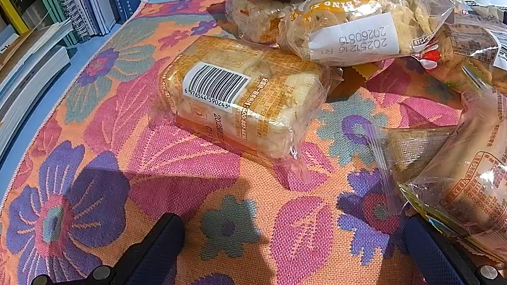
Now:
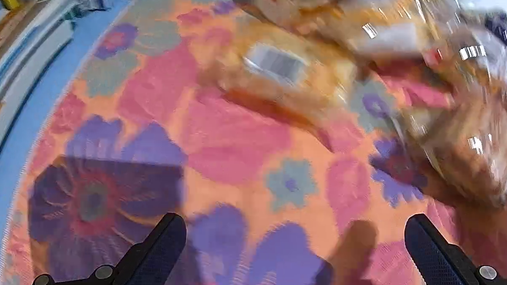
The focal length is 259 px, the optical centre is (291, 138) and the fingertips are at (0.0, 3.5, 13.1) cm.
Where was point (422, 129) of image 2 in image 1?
[412, 159]
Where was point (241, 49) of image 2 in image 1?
[183, 70]
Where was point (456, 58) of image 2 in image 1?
[464, 62]
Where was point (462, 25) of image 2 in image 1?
[471, 21]
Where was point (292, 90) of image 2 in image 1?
[229, 115]
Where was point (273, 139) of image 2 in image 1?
[218, 172]
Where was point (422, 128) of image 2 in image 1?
[413, 158]
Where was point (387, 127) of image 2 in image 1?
[370, 156]
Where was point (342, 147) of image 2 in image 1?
[302, 184]
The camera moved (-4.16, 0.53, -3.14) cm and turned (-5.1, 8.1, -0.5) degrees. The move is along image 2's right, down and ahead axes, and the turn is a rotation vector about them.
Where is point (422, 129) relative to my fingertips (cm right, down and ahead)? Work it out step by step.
Same point in image 1: (412, 159)
Lens distortion: too large to triangulate
Depth ~ 14.1 cm
Right of the camera ~ 7.9 cm
Down from the camera ~ -0.5 cm
Offset = (right, down, depth) - fingertips = (7.9, -0.5, 14.1) - (0.0, 3.5, 13.1) = (7.9, -4.0, 1.0) cm
Would the fingertips close on that exact spot? no
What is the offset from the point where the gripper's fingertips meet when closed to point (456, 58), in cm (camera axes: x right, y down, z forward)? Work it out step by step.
Same point in image 1: (464, 62)
Lens distortion: too large to triangulate
Depth ~ 15.8 cm
Right of the camera ~ 12.3 cm
Down from the camera ~ -6.0 cm
Offset = (right, down, depth) - fingertips = (12.3, -6.0, 15.8) - (0.0, 3.5, 13.1) = (12.3, -9.5, 2.7) cm
Would the fingertips close on that exact spot? no
